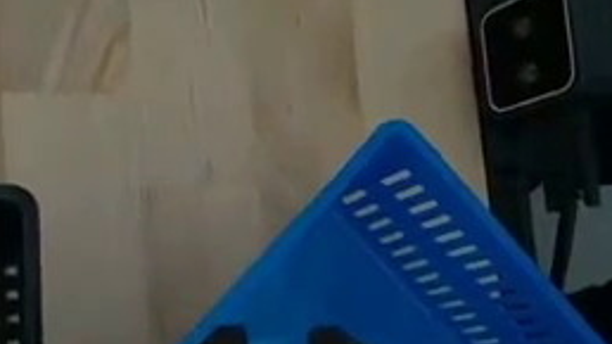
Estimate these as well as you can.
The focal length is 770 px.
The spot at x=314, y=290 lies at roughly eleven inches from the camera.
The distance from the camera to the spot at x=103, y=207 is ten inches.
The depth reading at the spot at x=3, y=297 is nine inches.
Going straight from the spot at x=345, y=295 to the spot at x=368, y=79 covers four inches.
